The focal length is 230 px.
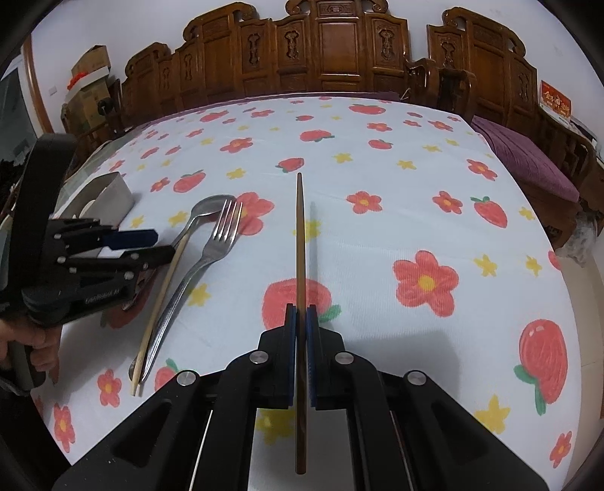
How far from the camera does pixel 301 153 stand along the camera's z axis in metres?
0.29

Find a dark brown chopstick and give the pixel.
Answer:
(299, 242)

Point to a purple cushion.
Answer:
(525, 159)

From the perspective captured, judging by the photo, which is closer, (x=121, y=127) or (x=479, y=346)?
(x=479, y=346)

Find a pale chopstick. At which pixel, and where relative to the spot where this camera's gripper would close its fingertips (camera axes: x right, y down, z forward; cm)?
(158, 297), offset (-12.1, 0.0, 3.9)

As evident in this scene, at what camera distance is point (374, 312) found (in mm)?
146

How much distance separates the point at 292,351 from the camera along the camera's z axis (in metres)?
0.09

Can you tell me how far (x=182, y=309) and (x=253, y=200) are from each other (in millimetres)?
131

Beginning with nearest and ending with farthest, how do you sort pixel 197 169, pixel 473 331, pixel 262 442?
pixel 262 442
pixel 473 331
pixel 197 169

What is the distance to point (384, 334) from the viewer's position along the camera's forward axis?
136mm

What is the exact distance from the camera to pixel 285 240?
7.67 inches

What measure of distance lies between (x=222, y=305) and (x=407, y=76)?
1197mm

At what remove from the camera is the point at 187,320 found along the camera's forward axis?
155mm

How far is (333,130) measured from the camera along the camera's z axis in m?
0.34

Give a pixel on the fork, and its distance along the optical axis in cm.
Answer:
(215, 249), 19.3 cm

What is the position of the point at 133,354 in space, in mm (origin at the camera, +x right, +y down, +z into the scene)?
(-133, 79, 138)

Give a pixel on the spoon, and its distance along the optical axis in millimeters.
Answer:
[204, 210], 223 millimeters

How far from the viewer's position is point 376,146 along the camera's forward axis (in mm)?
290

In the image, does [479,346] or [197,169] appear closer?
[479,346]

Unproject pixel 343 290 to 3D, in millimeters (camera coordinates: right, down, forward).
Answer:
(30, 25, 160)

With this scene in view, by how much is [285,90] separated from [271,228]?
46.16 inches

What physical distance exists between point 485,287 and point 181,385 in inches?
8.13
